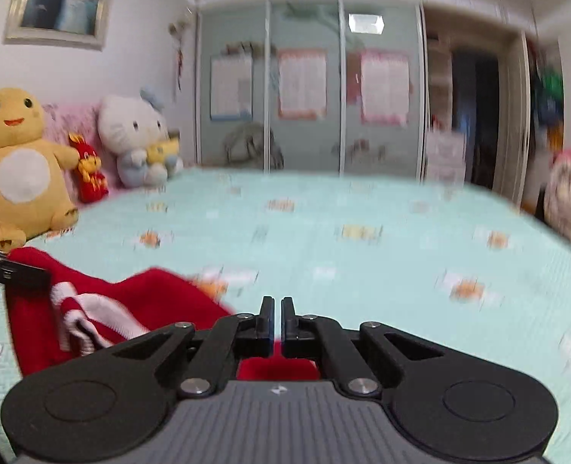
Operator: I need to know which of pixel (451, 57) and pixel (155, 157) is farther from the camera. Format: JSON
Robot: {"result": "pixel (451, 57)"}
Operator: Tell me how far into the scene pixel (302, 5) sits, measured from the camera. Report lengths in metres. A rough figure will do. Format: JSON
Robot: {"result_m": 2.0}
Operator: What's the z-distance of pixel (426, 156) from the camera? Report lengths in metres. A rough figure will do. Format: JSON
Robot: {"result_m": 2.2}
Operator: Could you estimate how far pixel (272, 44) is from the camera? Report lengths in metres. A rough figure will do. Format: JSON
Robot: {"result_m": 2.2}
Operator: the depth at pixel (243, 34)? Report lengths in metres. A rough figure will do. Format: JSON
Robot: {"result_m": 2.2}
